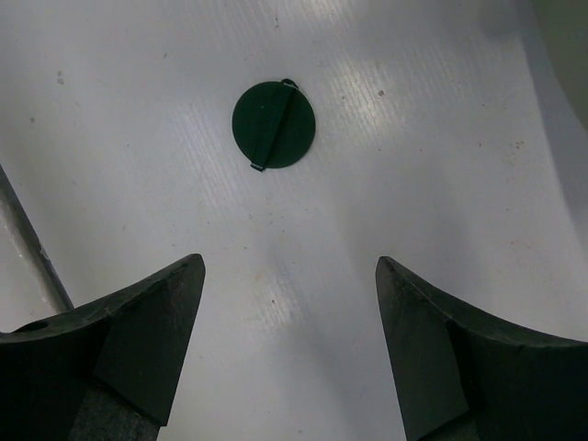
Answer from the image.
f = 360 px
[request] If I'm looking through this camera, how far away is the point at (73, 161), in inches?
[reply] approximately 10.3 in
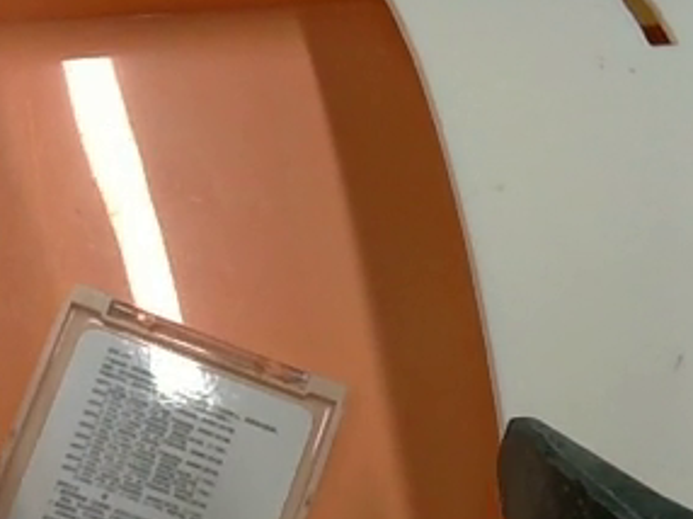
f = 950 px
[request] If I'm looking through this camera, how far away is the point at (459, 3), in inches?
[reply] approximately 7.7 in
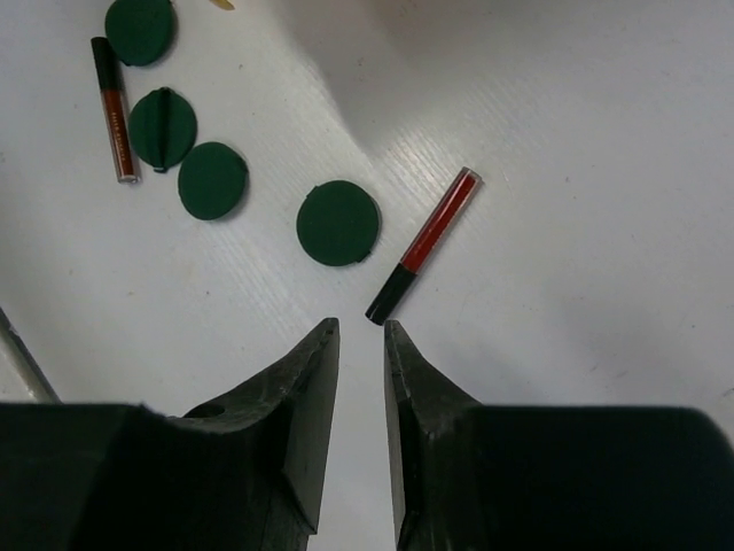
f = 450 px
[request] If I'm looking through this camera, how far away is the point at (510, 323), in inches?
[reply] approximately 10.1 in
